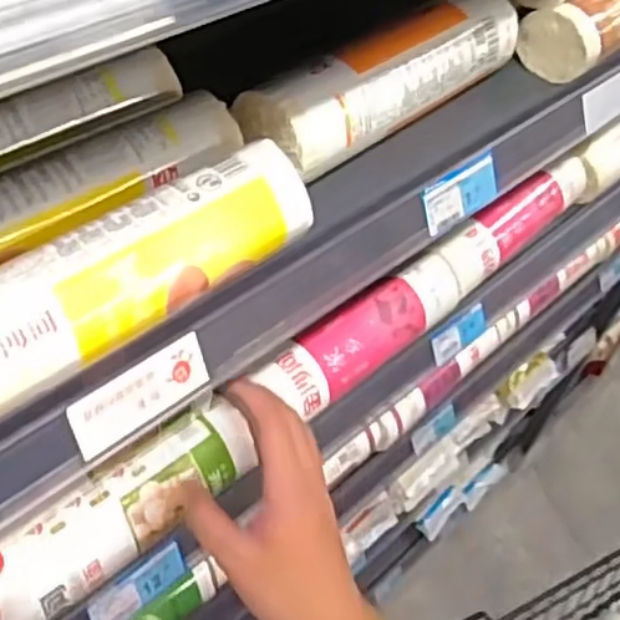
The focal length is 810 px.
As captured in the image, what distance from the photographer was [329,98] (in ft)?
1.590

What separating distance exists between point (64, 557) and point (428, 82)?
1.312 ft

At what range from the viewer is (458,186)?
0.568m

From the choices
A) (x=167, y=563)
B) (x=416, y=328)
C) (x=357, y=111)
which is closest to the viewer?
(x=357, y=111)

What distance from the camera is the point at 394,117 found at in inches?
20.67

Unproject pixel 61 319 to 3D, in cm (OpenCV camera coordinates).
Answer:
(-11.5, 0.3, 37.3)

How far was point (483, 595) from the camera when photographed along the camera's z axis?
183.5 cm

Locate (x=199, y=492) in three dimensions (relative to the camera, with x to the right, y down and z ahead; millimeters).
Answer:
(-72, 114, 543)

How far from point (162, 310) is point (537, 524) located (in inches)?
65.65

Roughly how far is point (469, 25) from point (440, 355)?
0.345 metres

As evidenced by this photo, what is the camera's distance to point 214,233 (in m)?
0.417

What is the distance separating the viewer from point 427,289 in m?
0.734

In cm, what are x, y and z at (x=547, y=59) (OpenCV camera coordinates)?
(18.9, -20.1, 62.4)

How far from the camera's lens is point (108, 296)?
38.2 cm

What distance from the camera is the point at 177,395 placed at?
0.450 m

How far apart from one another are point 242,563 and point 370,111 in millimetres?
289

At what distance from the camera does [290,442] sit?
0.541 meters

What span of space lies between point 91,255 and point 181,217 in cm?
5.0

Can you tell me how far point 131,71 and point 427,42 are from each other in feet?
0.667

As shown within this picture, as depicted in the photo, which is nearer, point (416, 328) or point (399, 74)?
point (399, 74)

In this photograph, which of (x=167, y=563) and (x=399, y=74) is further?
(x=167, y=563)

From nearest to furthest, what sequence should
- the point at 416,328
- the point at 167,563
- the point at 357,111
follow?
the point at 357,111 < the point at 167,563 < the point at 416,328
